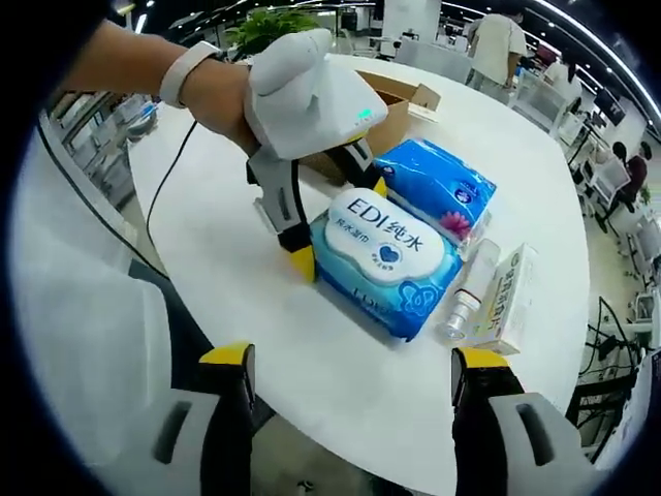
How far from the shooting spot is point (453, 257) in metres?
0.17

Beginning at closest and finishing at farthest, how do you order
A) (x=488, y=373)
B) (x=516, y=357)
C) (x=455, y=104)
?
(x=488, y=373) < (x=516, y=357) < (x=455, y=104)

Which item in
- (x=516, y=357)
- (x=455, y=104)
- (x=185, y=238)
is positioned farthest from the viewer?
(x=455, y=104)

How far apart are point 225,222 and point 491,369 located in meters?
0.31

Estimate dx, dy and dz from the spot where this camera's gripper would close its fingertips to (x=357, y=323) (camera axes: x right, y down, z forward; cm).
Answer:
(0.1, 1.5, 7.4)

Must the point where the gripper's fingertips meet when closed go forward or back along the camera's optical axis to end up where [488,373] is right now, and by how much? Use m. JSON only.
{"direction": "back", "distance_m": 0.060}

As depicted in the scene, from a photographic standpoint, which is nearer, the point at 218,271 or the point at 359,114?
the point at 359,114

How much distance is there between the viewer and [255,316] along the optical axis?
20.4 cm

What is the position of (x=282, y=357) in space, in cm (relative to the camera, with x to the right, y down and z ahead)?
(-6.0, 10.1, 18.5)

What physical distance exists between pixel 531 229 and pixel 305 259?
1.151 ft

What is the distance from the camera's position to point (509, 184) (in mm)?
309

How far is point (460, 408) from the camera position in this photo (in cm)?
6.7

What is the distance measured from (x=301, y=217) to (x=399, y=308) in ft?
0.34

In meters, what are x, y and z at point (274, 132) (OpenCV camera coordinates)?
(-0.040, -0.067, 0.105)

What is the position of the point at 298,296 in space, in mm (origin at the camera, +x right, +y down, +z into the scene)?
(-47, 46, 216)

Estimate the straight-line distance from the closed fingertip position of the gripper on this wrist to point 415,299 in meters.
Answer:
0.06

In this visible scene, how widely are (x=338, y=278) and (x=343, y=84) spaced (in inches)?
5.76

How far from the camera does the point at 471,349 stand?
0.09 m

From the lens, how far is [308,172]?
0.31 metres

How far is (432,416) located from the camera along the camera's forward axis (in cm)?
15.1

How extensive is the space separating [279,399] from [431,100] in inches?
20.23

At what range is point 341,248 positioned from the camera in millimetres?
176

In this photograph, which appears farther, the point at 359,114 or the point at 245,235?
the point at 245,235

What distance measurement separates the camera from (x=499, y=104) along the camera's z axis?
57.9 centimetres

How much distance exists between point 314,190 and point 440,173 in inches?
6.49

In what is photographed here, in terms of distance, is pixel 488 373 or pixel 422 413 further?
pixel 422 413

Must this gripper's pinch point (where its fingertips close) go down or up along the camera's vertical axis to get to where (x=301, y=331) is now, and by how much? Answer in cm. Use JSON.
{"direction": "down", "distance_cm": 2.2}
